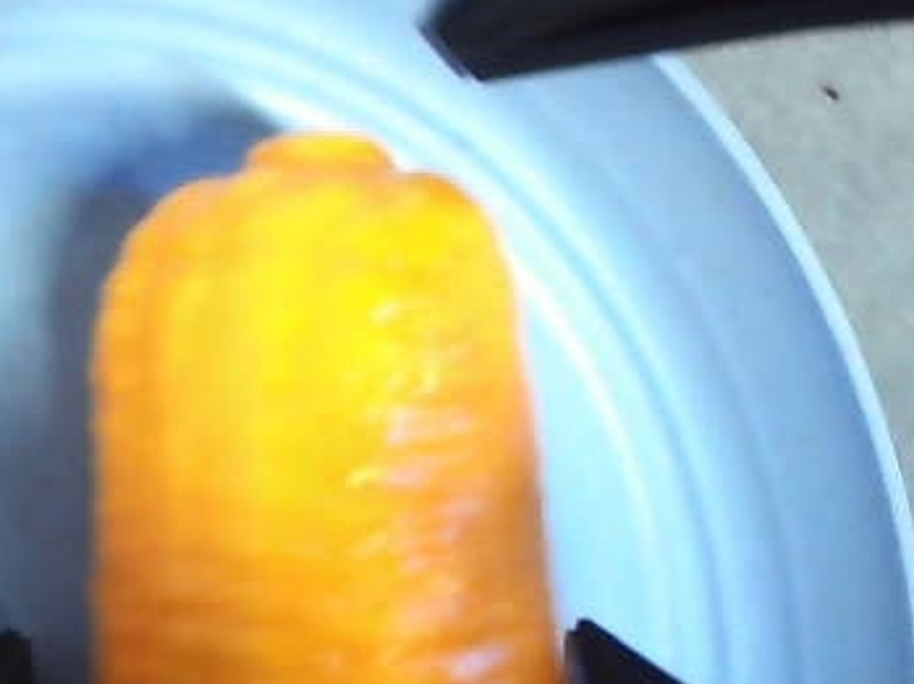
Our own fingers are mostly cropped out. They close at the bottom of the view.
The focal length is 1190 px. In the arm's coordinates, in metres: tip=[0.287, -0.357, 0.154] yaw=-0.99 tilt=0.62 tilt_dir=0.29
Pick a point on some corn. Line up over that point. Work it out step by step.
Corn: at (326, 583)
Going straight down, the gripper lands at: (312, 659)
Gap right in the picture ≈ -0.003 m
Gap up in the picture ≈ 0.006 m
Picture right, in the arm's axes = (cos(yaw), sin(yaw)) = (cos(-0.99), sin(-0.99)) = (0.549, -0.836)
Picture up, in the arm's axes = (-sin(yaw), cos(yaw)) = (0.836, 0.549)
Move = gap right × picture right + gap up × picture up = -0.003 × (0.549, -0.836) + 0.006 × (0.836, 0.549) = (0.003, 0.006) m
Goal = tip + move = (0.287, -0.357) + (0.003, 0.006) = (0.290, -0.351) m
Distance to move = √(0.003² + 0.006²) = 0.007 m
Lined up already (within 0.02 m)? 0.007 < 0.02, so yes
